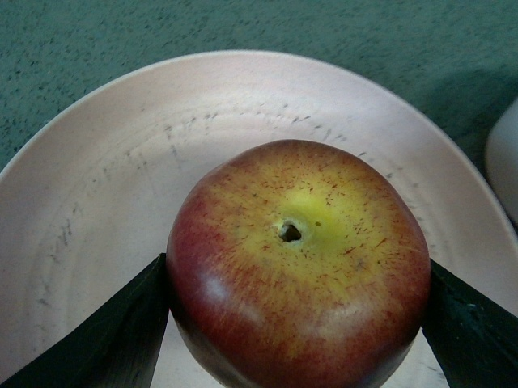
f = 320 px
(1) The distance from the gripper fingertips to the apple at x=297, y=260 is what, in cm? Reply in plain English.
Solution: The apple at x=297, y=260 lies roughly 3.0 centimeters from the fingertips.
